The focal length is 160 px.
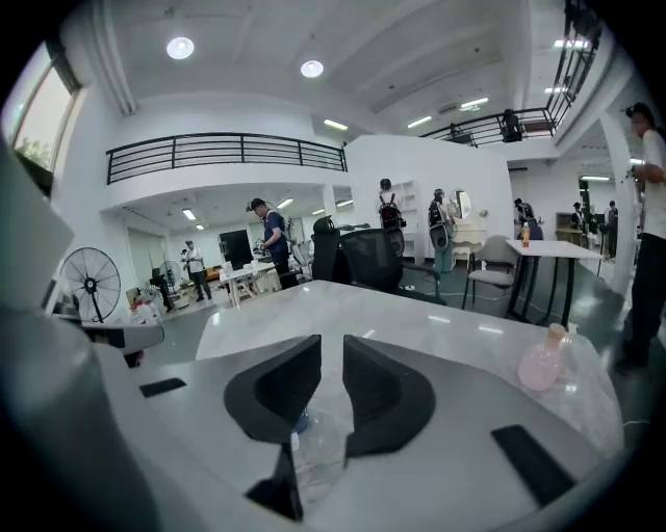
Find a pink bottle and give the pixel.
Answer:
(542, 362)

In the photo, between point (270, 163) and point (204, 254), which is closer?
point (270, 163)

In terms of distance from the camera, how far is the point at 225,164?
2.373 m

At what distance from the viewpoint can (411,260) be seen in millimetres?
3350

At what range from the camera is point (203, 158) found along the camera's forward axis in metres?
2.208

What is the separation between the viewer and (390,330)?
1.118 ft

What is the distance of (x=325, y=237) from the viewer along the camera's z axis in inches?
52.12

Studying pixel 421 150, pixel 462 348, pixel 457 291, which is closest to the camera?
pixel 462 348

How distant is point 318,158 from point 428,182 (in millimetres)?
2855

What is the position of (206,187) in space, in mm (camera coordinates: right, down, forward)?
(-2335, -1394, 2266)

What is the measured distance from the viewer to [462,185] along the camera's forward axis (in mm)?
2168

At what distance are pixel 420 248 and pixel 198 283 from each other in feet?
18.363

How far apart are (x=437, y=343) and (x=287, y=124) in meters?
5.010

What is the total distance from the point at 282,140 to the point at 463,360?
452.0 centimetres

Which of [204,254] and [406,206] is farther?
[204,254]

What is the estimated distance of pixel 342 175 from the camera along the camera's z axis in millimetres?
4073

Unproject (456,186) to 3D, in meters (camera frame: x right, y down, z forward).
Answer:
(2.224, -1.388, 2.252)

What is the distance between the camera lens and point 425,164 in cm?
255.2
